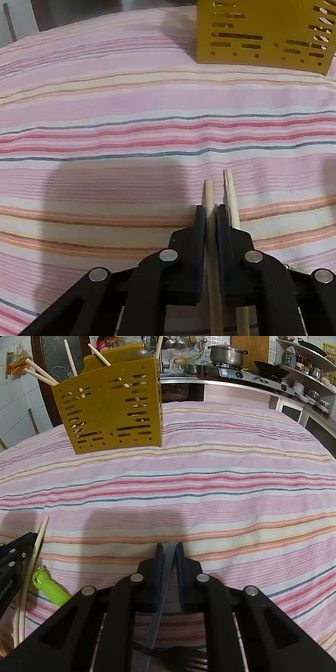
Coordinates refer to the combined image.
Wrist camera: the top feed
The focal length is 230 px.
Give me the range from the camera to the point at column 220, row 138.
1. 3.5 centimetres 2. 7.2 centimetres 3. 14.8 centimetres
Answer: 3. 14.8 centimetres
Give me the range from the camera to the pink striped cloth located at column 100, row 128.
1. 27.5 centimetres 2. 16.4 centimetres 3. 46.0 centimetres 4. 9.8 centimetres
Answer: 2. 16.4 centimetres
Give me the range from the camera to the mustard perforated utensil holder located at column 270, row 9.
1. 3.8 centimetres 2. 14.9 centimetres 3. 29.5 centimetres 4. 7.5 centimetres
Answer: 2. 14.9 centimetres
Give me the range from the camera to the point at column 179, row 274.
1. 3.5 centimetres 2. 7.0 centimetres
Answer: 2. 7.0 centimetres
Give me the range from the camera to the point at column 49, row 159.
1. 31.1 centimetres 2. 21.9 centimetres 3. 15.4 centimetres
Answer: 3. 15.4 centimetres
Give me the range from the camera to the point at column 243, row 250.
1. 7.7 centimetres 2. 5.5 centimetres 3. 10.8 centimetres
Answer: 1. 7.7 centimetres
